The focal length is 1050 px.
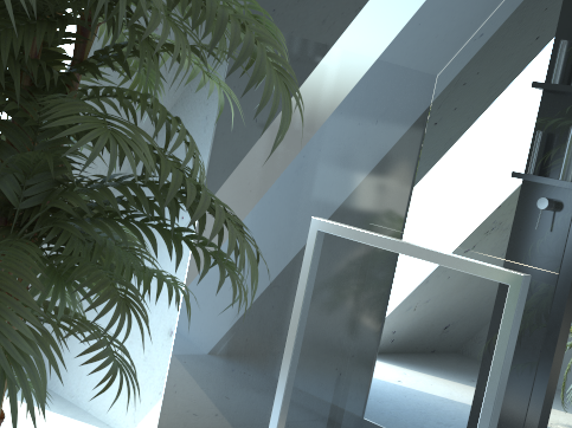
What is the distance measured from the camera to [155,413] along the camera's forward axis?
3.27 metres

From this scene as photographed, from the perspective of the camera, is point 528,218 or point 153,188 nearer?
point 153,188

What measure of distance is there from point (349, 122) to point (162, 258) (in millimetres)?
841

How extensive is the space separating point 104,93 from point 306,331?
1.27 meters

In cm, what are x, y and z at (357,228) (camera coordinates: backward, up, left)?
(-260, -4, -17)

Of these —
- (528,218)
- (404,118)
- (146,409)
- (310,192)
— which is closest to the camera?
(528,218)

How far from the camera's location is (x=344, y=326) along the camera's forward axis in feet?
9.07

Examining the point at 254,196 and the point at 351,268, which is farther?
the point at 254,196

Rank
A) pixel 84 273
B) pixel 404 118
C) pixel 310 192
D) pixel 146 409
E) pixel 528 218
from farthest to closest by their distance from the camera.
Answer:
1. pixel 146 409
2. pixel 310 192
3. pixel 404 118
4. pixel 528 218
5. pixel 84 273

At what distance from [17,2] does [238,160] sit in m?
1.51

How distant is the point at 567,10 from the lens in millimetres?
2393

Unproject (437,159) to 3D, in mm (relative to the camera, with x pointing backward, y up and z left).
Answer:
(-2604, 134, -368)

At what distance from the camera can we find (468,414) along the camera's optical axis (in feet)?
8.14

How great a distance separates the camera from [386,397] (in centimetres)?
265

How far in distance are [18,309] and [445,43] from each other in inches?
61.0

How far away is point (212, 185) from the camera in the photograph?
125 inches

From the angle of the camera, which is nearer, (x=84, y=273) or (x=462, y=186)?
(x=84, y=273)

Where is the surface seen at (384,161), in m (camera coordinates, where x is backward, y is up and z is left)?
(-2.72, 0.13, -0.25)

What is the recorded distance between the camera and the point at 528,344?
2.39 meters

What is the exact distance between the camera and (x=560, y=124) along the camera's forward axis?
7.81 feet

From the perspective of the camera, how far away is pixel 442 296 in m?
2.56

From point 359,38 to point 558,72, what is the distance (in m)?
0.60

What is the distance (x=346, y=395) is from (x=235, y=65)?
1.43 m
